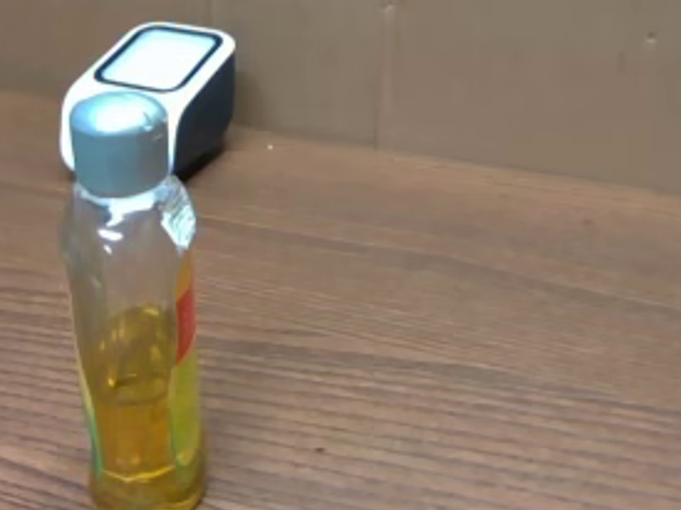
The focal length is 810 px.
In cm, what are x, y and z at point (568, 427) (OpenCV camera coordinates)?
(10.6, 7.9, 37.8)

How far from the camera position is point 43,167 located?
23.38 inches

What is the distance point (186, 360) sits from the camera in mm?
300

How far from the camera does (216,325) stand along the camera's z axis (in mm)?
436

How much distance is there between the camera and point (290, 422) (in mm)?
375

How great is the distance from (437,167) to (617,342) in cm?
23.4

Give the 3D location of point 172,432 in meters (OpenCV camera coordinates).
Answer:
(-0.062, 0.065, 0.307)

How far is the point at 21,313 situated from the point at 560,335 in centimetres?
29.0

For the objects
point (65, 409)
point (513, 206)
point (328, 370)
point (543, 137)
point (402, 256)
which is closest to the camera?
point (65, 409)

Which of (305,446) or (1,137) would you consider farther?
(1,137)

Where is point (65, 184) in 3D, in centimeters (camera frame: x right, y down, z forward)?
(-19.3, -5.1, 57.1)

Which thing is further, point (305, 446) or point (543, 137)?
point (543, 137)

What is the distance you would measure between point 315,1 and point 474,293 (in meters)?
0.279

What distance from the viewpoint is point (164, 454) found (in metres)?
0.308

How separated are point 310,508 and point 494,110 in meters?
0.373

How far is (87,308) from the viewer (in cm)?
27.7

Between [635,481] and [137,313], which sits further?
[635,481]

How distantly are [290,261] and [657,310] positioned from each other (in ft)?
0.714

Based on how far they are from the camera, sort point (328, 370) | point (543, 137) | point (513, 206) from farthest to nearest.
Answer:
point (543, 137) → point (513, 206) → point (328, 370)

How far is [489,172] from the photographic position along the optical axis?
2.035ft

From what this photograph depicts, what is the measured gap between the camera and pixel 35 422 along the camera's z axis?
14.53 inches

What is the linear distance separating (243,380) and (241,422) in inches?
1.16

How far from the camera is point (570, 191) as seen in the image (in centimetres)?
59.5
